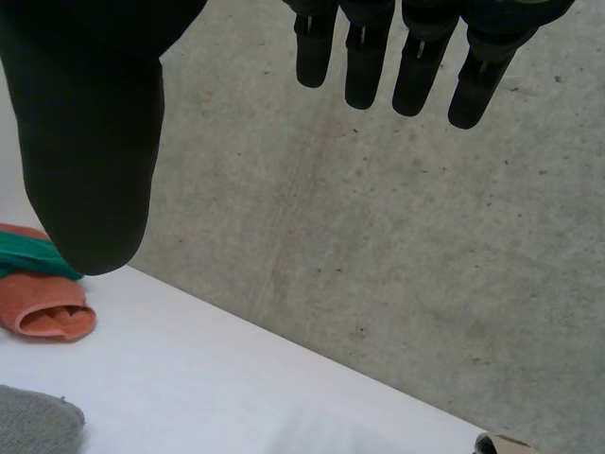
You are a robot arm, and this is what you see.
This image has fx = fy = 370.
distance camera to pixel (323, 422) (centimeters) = 50.1
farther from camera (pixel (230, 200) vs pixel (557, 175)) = pixel (230, 200)
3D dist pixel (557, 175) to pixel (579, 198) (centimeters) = 4.9
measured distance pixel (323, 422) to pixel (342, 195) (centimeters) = 38.4
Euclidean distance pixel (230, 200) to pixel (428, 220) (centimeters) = 39.0
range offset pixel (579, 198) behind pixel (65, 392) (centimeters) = 19.5
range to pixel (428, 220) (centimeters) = 66.0
